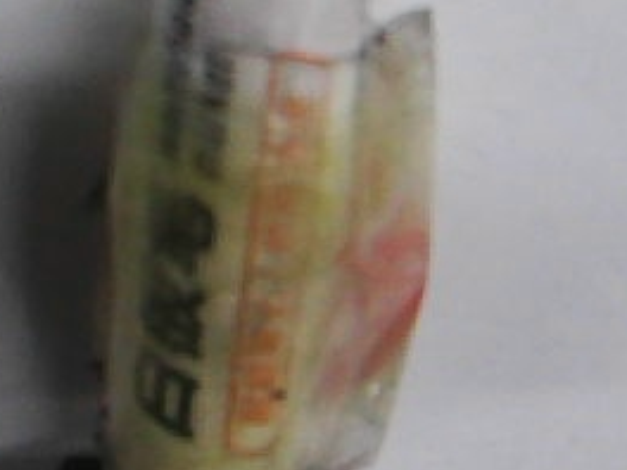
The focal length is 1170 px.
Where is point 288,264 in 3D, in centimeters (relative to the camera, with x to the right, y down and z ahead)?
(-0.2, 0.2, 8.3)

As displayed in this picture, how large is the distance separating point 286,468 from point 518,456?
5.0cm

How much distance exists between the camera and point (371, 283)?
0.098m

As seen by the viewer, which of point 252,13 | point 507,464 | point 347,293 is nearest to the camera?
point 252,13

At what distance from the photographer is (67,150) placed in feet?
0.346

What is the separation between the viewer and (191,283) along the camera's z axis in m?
0.083

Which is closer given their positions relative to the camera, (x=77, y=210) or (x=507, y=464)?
(x=77, y=210)

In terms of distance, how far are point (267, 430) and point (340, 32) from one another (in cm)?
3.2

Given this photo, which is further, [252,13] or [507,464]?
[507,464]

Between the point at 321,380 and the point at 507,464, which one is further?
the point at 507,464

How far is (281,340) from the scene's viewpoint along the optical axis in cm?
8.7

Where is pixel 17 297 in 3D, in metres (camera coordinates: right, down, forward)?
(-0.029, 0.006, 0.113)

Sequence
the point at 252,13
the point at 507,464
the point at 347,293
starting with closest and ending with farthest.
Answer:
the point at 252,13
the point at 347,293
the point at 507,464

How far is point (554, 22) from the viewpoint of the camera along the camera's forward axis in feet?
0.352

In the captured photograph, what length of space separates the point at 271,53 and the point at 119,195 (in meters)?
0.018

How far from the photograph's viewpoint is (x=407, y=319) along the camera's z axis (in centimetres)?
10.5

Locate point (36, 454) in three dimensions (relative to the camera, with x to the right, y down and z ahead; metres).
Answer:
(-0.030, 0.024, 0.125)

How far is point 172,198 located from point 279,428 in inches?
0.84

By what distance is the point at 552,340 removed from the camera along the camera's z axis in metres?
0.128

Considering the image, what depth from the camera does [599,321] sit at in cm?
12.8

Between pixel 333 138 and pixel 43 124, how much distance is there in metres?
0.035

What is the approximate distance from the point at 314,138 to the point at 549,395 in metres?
0.064

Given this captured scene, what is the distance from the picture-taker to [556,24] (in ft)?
0.352
